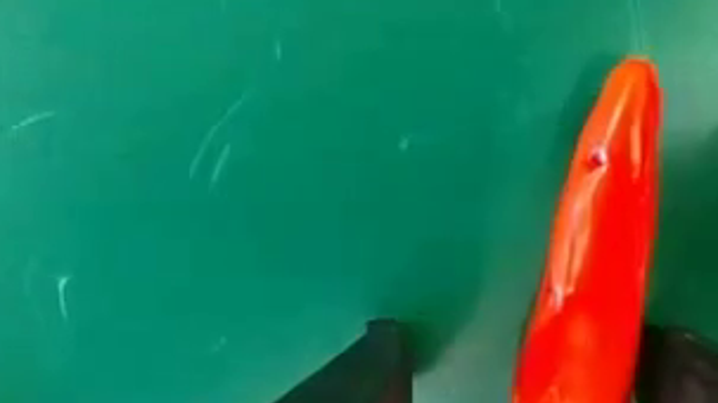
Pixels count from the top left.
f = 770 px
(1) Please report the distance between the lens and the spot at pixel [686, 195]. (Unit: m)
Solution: 0.096
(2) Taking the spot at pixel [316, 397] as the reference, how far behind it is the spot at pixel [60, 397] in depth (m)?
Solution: 0.040
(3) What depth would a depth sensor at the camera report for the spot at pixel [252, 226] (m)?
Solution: 0.108
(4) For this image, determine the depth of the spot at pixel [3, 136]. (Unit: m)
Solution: 0.112
